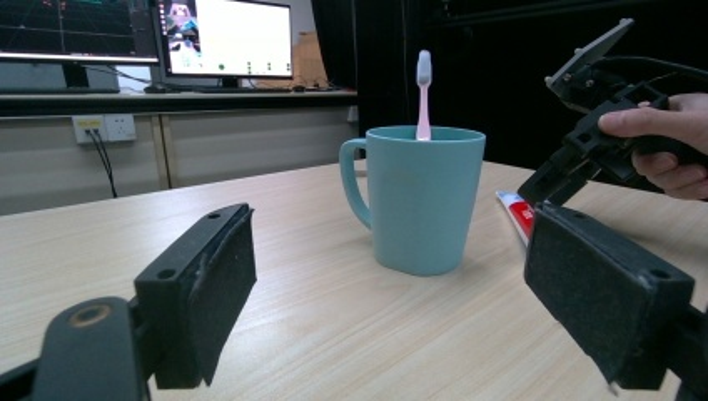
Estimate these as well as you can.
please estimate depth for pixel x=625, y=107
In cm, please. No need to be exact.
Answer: ~29cm
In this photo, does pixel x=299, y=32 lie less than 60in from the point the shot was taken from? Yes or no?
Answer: no
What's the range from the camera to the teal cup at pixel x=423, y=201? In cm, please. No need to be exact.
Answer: ~25cm
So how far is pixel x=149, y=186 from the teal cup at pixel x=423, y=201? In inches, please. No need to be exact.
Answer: ~53in
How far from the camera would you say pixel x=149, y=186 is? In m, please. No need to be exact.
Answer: ~1.32m
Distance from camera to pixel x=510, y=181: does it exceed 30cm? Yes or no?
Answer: yes
